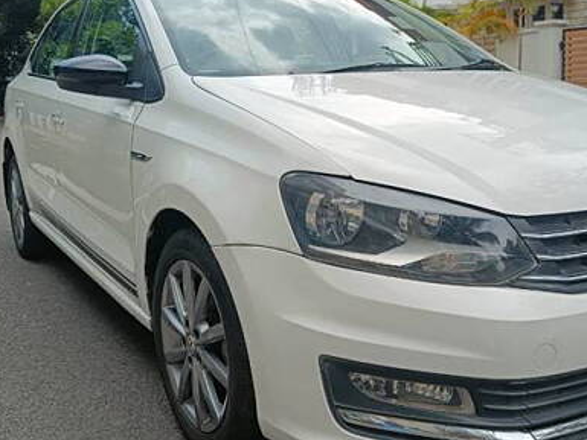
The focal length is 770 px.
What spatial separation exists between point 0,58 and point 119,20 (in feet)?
94.7

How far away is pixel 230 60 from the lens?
9.39 feet

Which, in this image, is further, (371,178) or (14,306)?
(14,306)

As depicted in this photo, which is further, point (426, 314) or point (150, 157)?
point (150, 157)

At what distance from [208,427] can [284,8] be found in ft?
5.88

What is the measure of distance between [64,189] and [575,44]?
10.1 m

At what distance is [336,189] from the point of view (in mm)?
1990

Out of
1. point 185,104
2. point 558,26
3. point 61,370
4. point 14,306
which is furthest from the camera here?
point 558,26

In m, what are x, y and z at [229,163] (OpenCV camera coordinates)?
(-0.19, -0.17, 2.28)

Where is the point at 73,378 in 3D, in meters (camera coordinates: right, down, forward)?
(-0.91, 0.65, 3.21)

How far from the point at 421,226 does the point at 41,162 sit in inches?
115

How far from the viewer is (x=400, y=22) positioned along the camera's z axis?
3569 millimetres

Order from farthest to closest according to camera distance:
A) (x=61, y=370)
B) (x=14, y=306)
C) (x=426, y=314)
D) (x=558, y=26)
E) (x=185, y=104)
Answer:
1. (x=558, y=26)
2. (x=14, y=306)
3. (x=61, y=370)
4. (x=185, y=104)
5. (x=426, y=314)

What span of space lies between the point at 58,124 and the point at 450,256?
8.47 ft

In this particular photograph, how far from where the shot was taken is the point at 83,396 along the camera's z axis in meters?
3.03

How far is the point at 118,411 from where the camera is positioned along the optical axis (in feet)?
9.50

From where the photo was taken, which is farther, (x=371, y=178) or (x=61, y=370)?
(x=61, y=370)

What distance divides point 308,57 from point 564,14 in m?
13.1

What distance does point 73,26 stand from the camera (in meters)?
4.16

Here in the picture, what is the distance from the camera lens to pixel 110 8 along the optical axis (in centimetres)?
359

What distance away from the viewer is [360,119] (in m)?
2.29

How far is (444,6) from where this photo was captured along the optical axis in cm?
1764

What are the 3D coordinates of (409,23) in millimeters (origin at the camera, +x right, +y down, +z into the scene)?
(552, -937, 3604)
